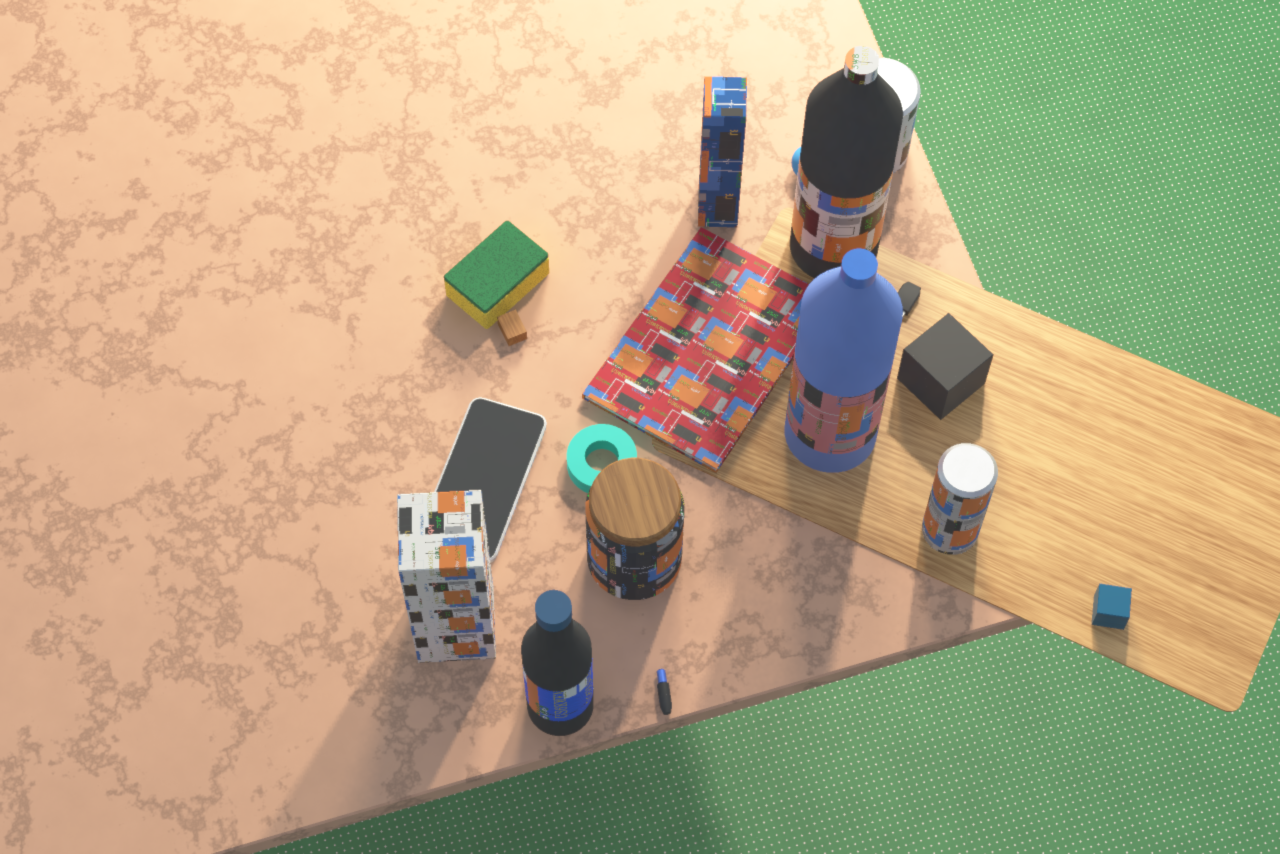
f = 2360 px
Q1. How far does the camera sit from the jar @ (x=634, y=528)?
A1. 2.05 metres.

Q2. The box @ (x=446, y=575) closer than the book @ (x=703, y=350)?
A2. Yes.

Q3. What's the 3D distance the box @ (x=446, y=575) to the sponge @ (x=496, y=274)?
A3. 0.42 metres.

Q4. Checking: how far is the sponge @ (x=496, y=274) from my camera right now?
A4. 2.27 metres.

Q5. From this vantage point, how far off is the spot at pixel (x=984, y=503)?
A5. 2.09 metres.

